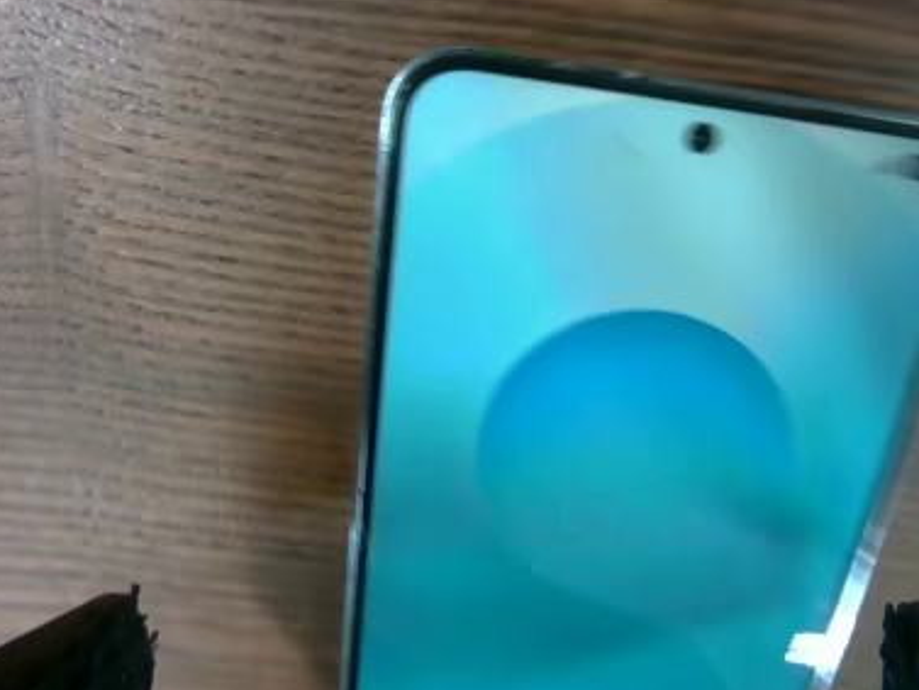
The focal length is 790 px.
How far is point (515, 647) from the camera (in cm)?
11.5
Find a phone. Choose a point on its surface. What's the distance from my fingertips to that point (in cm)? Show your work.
Where the fingertips would meet: at (524, 643), depth ≈ 9.5 cm
Phone: at (681, 252), depth ≈ 9.6 cm
Forward = object depth - fingertip depth = 9.6 - 9.5 = 0.1 cm
Right of the fingertips ≈ 1.9 cm
Down from the fingertips ≈ -4.7 cm
Distance = √(forward² + right² + down²) = √(0.1² + 1.9² + (-4.7)²) = 5.1 cm
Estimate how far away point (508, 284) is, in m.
0.097
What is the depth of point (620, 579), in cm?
11.0
